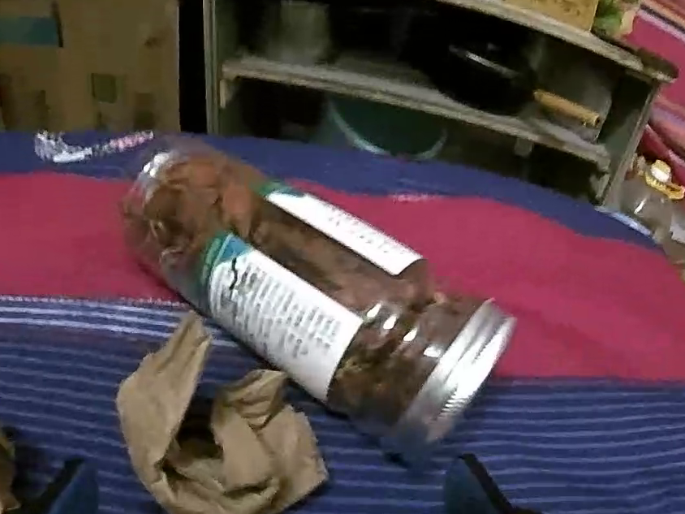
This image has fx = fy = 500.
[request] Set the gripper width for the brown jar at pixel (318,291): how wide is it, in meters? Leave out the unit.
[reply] 0.053
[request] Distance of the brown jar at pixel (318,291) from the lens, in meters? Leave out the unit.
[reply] 0.143
